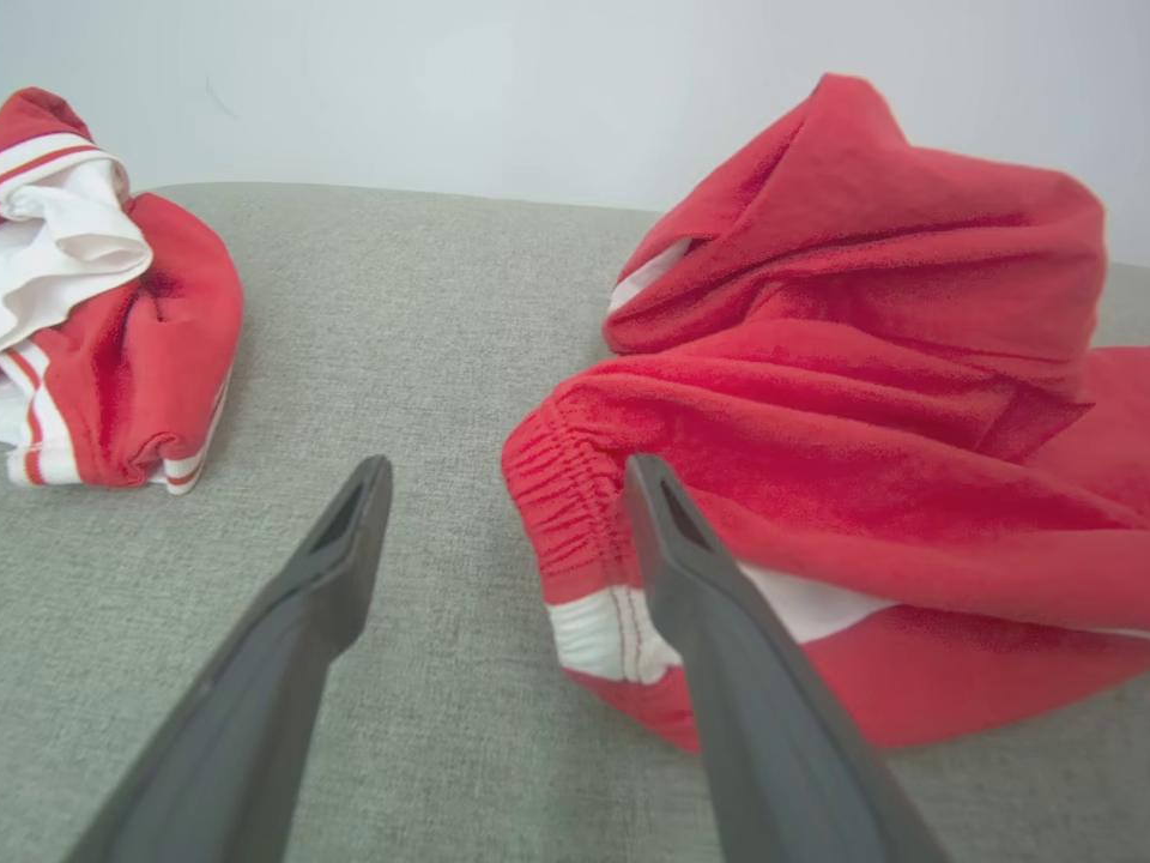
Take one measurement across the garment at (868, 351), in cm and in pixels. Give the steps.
Actual size ≈ 16.7 cm
Opposite edges: (808, 98), (959, 733)
Apparent size = √((959 - 808)² + (733 - 98)²) = 653 px
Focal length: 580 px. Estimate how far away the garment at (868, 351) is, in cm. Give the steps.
Distance = focal length × actual size / apparent size = 580 × 16.7 / 653 = 14.8 cm
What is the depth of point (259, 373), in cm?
22.7
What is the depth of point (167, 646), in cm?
15.3
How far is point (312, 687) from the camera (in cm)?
7.6
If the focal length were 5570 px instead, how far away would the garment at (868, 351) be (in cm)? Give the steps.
Distance = focal length × actual size / apparent size = 5570 × 16.7 / 653 = 142.4 cm
